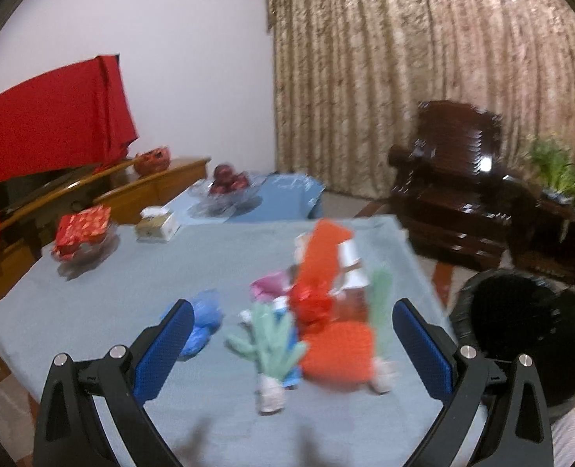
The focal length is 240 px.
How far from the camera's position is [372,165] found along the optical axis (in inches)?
83.52

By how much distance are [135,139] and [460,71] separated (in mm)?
2379

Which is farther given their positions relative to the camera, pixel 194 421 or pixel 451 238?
pixel 451 238

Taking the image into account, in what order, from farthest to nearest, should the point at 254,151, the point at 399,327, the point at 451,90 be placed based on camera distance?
the point at 254,151 → the point at 451,90 → the point at 399,327

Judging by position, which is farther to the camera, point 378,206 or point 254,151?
point 254,151

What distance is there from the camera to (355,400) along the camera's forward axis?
21.5 centimetres

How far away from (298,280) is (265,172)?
242.8 centimetres

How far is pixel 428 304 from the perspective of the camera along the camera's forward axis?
1.029ft

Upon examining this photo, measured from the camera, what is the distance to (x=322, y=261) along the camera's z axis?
1.131ft

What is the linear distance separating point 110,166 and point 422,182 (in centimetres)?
200.5

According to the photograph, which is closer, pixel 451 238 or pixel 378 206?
pixel 451 238

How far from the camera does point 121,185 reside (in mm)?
1100

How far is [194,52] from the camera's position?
1476 millimetres

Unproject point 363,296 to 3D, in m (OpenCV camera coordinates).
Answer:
(0.091, 0.075, 0.271)

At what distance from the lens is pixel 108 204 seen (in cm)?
101.5

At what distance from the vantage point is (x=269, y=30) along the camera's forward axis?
6.608 feet

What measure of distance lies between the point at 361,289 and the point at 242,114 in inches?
90.51

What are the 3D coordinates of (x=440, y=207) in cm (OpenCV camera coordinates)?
(84.6, -14.8, 113.6)

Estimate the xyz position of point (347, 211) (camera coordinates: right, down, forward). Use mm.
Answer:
(503, -182, 1981)

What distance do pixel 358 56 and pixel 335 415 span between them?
245.4 centimetres

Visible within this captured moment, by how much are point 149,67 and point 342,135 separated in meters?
1.821

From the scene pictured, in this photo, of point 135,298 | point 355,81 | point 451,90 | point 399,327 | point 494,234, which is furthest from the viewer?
point 355,81

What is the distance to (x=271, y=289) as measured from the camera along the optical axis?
0.392 m
